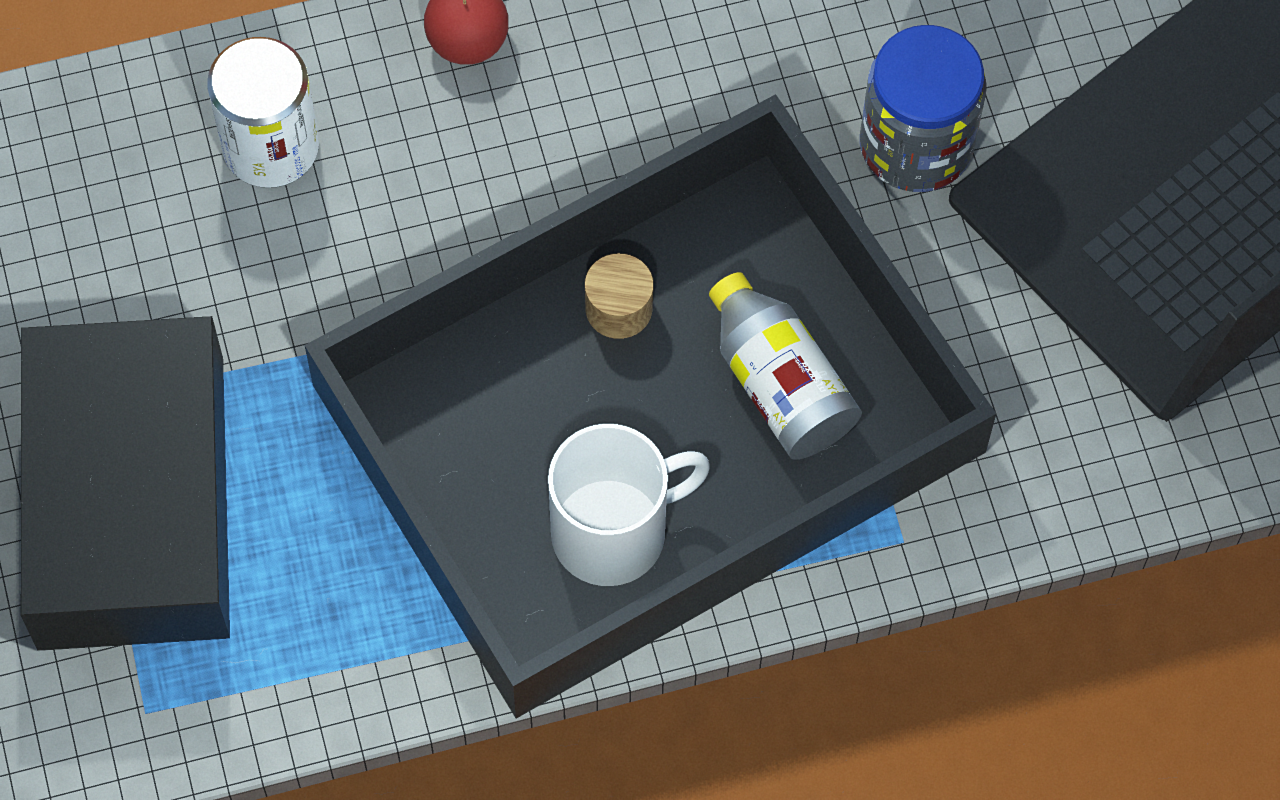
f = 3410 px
- the bottle at (782, 369) depth from viewpoint: 246cm
- 3D distance between the box at (123, 484) and the cylinder at (618, 296): 39cm
- line length the bottle at (782, 369) to the can at (263, 111): 42cm
